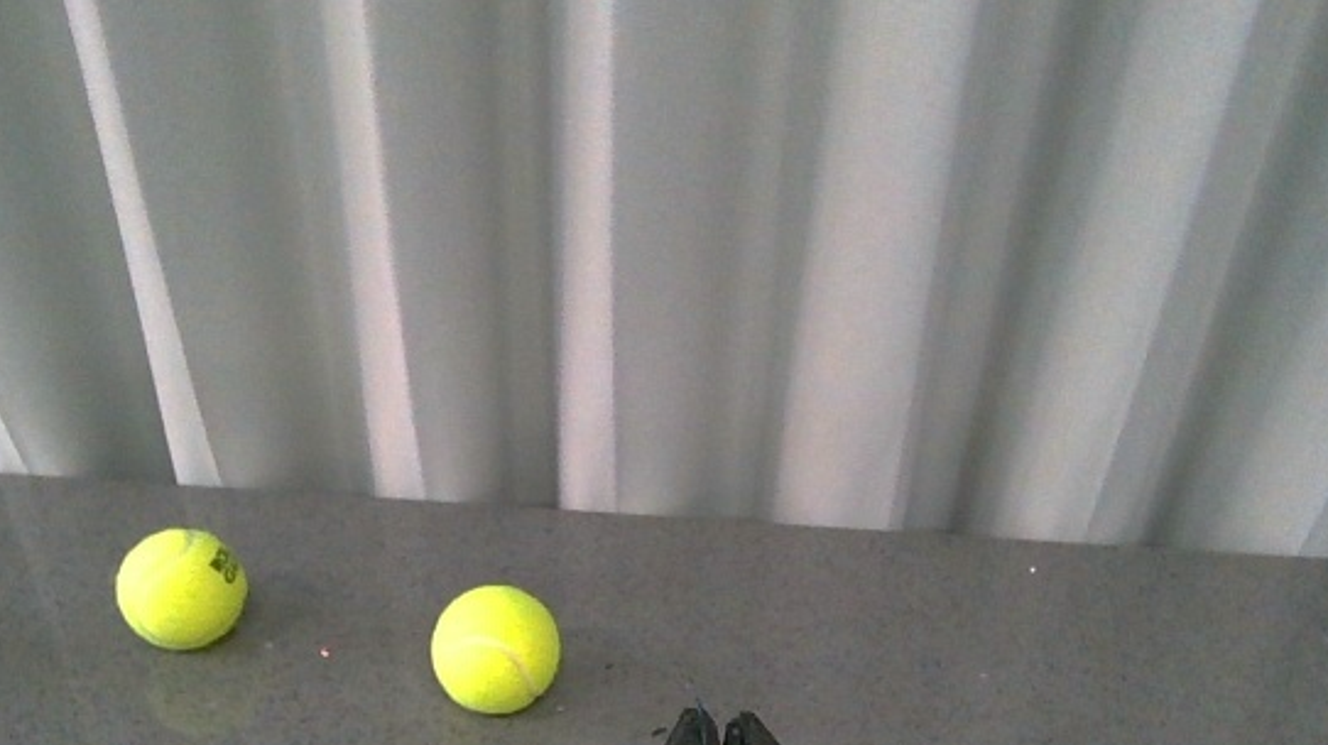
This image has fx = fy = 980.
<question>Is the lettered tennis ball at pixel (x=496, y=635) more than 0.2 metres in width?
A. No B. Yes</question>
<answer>A.</answer>
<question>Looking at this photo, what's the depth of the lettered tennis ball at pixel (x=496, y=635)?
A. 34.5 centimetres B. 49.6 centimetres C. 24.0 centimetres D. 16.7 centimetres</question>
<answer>B.</answer>
